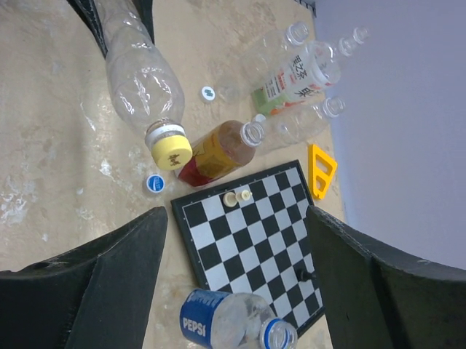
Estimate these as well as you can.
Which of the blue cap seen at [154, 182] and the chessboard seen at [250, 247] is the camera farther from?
The chessboard
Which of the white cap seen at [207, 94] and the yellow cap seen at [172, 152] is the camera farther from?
The white cap
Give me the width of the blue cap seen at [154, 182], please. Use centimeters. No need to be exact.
3 cm
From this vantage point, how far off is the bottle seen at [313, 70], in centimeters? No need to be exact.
49 cm
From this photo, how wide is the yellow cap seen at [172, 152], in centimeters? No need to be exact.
3 cm
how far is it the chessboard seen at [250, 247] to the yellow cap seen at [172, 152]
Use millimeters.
337 mm
